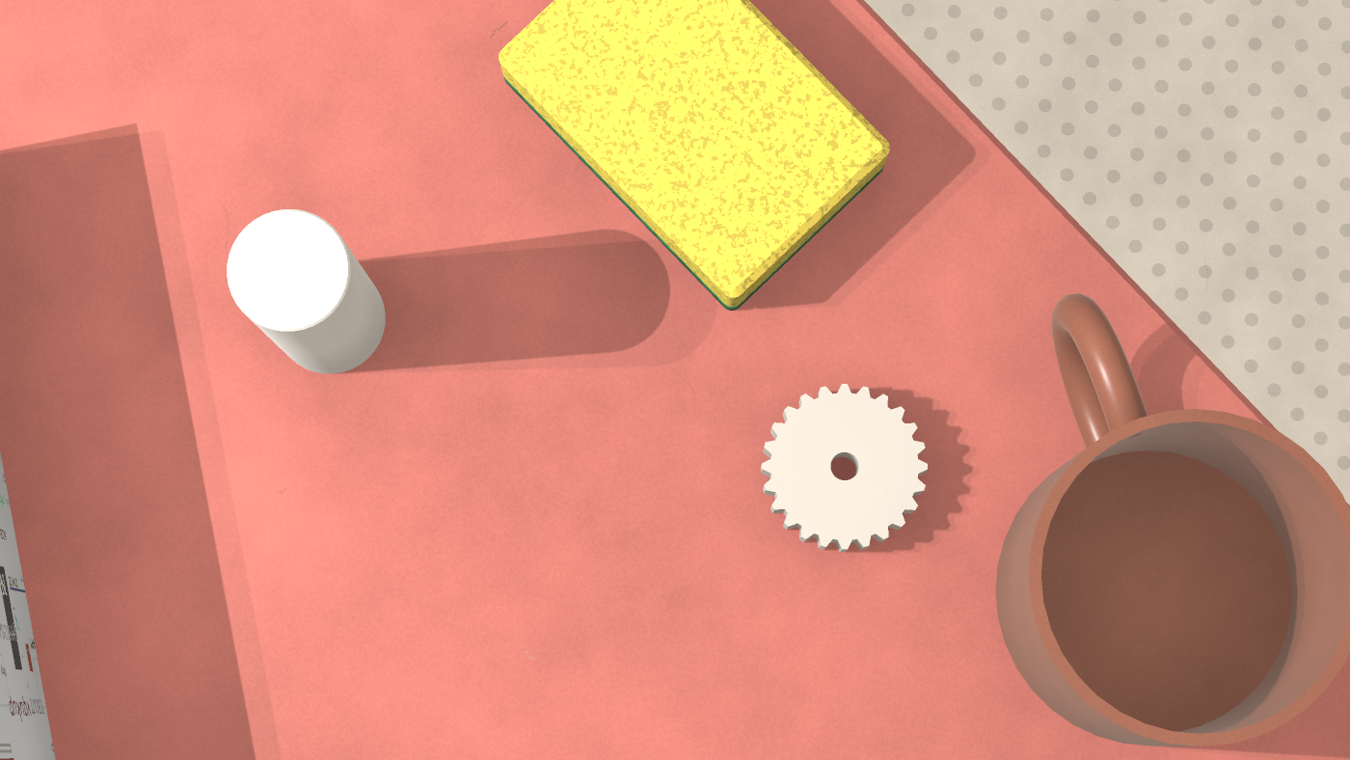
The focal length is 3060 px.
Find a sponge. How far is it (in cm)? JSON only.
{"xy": [698, 127], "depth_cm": 79.0}
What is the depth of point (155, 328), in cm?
81.2
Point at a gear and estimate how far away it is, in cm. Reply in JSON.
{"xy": [852, 439], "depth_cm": 79.4}
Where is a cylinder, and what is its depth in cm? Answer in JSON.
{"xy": [306, 290], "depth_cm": 72.6}
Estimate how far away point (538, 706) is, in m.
0.800
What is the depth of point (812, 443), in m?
0.794
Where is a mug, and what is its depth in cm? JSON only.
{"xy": [1173, 564], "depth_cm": 79.9}
